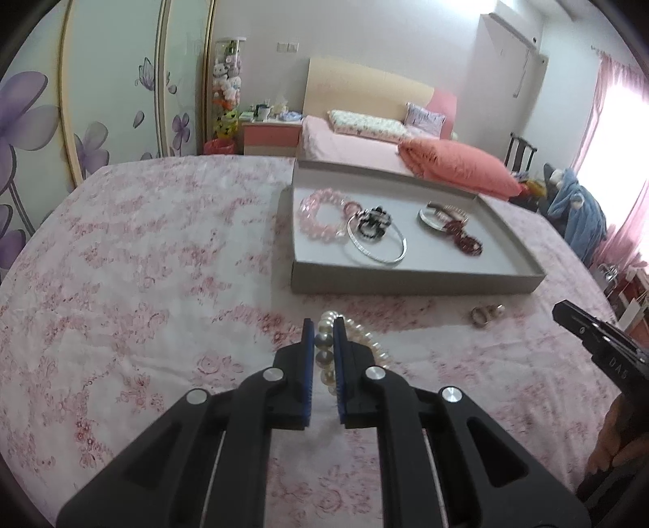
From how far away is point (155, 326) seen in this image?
6.03 inches

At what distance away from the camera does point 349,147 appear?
1.449m

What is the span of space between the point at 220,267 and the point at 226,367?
0.093m

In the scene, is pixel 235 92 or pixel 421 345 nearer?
pixel 421 345

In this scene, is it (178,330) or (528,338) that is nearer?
(178,330)

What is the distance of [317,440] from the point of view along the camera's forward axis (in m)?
0.123

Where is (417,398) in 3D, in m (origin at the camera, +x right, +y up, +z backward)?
(0.028, -0.040, -0.063)

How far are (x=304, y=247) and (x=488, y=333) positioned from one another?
0.665ft

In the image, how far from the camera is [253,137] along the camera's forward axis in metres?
1.713

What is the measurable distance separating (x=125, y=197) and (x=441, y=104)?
8.538ft

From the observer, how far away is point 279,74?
1.642 metres

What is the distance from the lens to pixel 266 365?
0.154 metres

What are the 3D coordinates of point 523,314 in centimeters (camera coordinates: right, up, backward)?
(24.1, -6.0, -22.5)

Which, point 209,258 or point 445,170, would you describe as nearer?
point 209,258

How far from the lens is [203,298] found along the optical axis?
18.1cm

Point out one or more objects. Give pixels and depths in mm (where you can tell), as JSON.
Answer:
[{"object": "pink bead bracelet", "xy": [322, 215]}, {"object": "grey tray", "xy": [413, 280], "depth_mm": 201}, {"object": "silver bangle", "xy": [377, 243]}, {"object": "flowered cloth", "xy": [142, 284], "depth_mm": 176}]

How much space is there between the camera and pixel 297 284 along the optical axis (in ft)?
0.633

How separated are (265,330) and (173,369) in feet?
0.243
